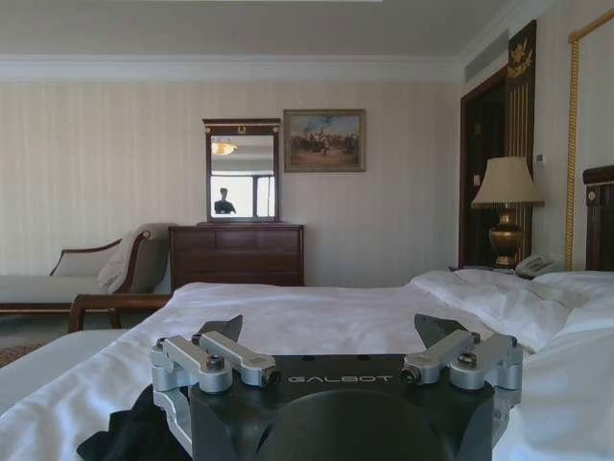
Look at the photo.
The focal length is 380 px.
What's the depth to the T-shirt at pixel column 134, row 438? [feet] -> 1.4 ft
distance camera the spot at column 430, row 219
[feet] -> 12.3 ft
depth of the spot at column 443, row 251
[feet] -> 12.4 ft
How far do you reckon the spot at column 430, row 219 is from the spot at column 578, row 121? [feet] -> 5.7 ft
